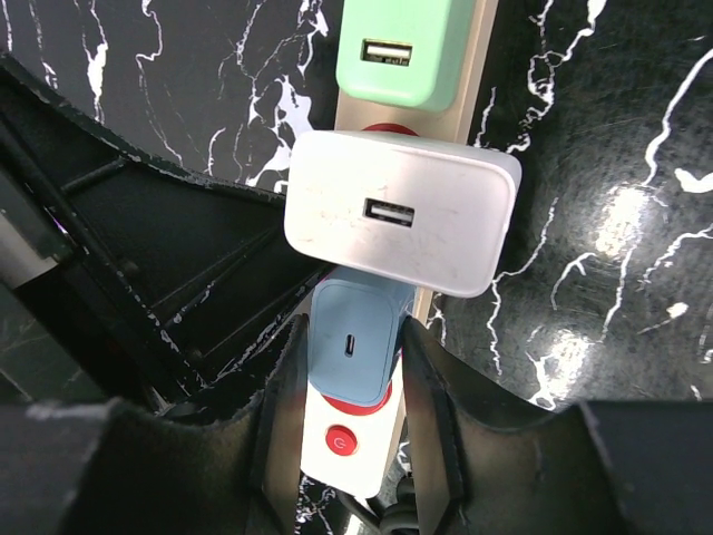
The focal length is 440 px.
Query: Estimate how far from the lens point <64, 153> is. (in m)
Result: 0.093 m
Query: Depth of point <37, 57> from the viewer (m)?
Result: 0.248 m
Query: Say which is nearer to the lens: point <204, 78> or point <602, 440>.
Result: point <602, 440>
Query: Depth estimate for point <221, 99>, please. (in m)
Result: 0.211 m
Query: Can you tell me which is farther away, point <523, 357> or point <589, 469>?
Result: point <523, 357>
